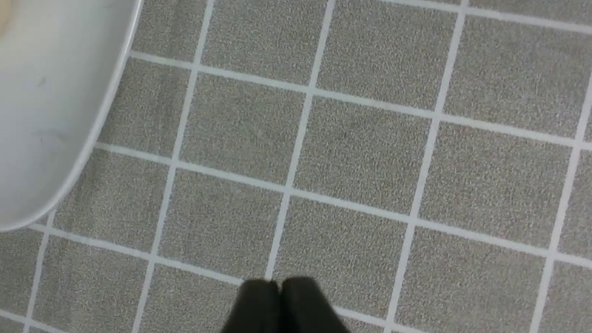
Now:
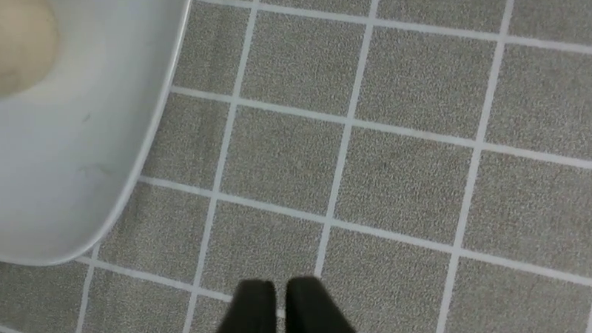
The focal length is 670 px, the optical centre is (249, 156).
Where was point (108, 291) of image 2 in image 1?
[63, 260]
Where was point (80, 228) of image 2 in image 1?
[34, 194]
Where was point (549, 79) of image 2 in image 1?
[508, 52]
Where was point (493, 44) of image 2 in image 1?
[454, 15]
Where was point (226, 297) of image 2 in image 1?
[185, 267]
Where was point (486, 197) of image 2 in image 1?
[443, 168]
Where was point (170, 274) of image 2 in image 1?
[127, 243]
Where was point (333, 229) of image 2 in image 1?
[292, 198]
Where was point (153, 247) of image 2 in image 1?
[110, 215]
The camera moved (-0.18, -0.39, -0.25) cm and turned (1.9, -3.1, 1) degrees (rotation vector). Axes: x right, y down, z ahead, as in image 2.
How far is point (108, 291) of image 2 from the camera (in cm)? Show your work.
Match in image 1: (63, 260)
Lens distortion: small
With the camera's turn undone = (63, 260) rotated by (-1.9, 3.1, -1) degrees = (103, 284)
Disparity in y = 284 − 291 = -7 px, too small to triangulate
Depth by eye ≈ 29.5 cm
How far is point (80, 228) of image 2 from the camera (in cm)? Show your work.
Match in image 1: (34, 194)
Lens distortion: small
With the camera's turn undone = (34, 194) rotated by (-1.9, 3.1, -1) degrees = (74, 219)
Disparity in y = 219 − 228 = -9 px, too small to triangulate
Depth by eye ≈ 28.1 cm
